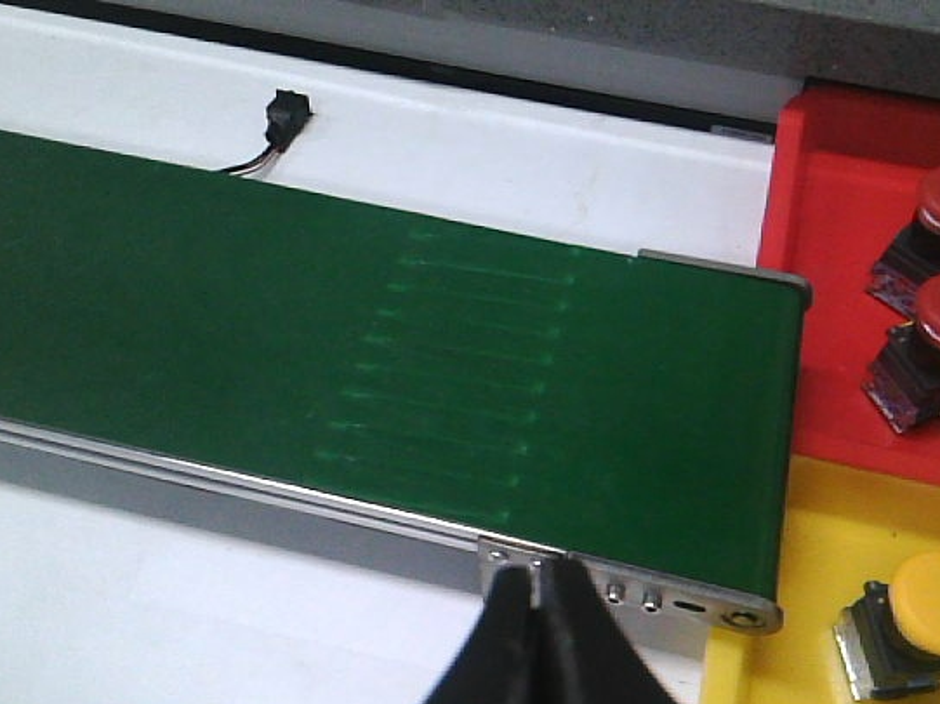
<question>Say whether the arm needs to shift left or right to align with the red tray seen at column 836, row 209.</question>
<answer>Confirmed: right.</answer>
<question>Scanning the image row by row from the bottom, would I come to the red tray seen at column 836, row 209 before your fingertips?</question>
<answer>No.</answer>
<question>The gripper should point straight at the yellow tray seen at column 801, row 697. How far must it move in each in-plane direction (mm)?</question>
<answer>Adjust 104 mm to the right and 167 mm down.</answer>
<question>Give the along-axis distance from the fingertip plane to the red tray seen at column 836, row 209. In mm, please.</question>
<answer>The red tray seen at column 836, row 209 is 408 mm ahead.</answer>
